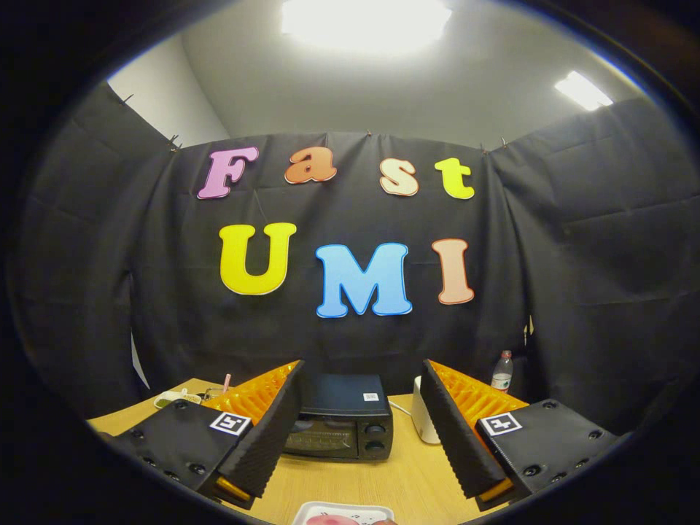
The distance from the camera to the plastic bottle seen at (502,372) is 49.7cm.
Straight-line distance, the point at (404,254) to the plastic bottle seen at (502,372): 61.5cm.
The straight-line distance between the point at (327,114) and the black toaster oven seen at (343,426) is 287.0cm.
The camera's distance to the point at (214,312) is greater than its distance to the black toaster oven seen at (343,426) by 49.3cm.
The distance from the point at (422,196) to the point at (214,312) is 104.8cm.
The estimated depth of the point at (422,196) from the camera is 101.1cm.
